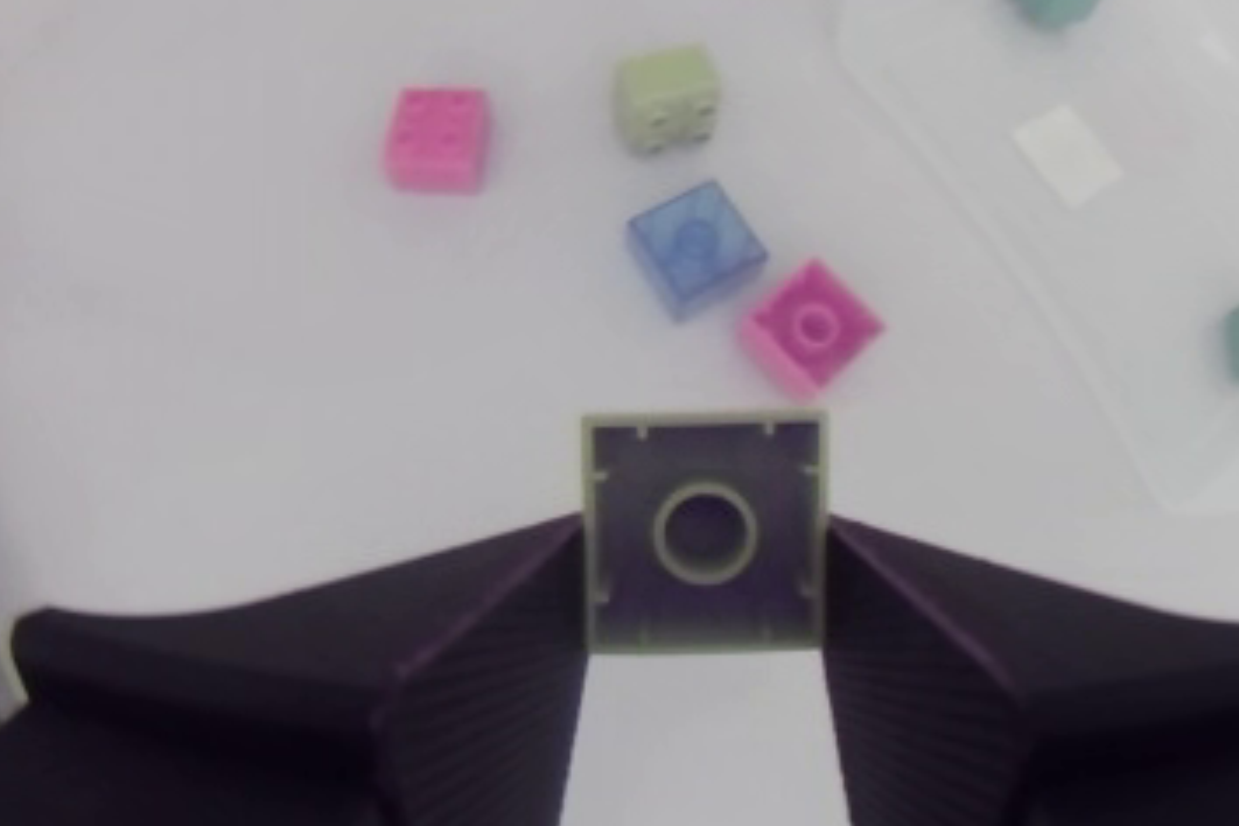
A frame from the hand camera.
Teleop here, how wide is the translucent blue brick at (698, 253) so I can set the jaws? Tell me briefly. About 1.3 inches.
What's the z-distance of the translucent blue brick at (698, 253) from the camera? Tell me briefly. 9.5 inches from the camera.
